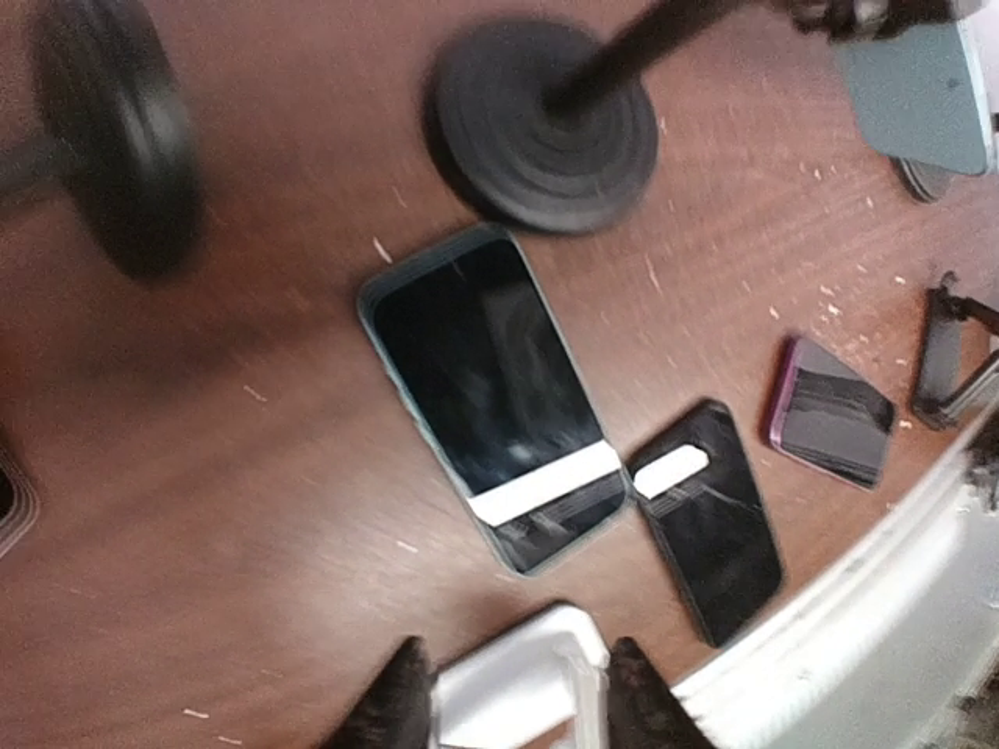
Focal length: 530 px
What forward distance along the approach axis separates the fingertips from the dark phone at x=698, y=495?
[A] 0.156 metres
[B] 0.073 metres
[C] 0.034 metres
[A]

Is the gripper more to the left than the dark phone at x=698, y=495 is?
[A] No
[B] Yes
[B]

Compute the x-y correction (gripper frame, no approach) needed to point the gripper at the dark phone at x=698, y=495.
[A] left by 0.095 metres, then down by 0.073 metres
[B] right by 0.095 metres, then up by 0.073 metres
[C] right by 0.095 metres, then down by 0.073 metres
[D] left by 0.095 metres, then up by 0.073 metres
[C]

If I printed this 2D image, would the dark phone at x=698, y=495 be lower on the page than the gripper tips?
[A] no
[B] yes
[A]

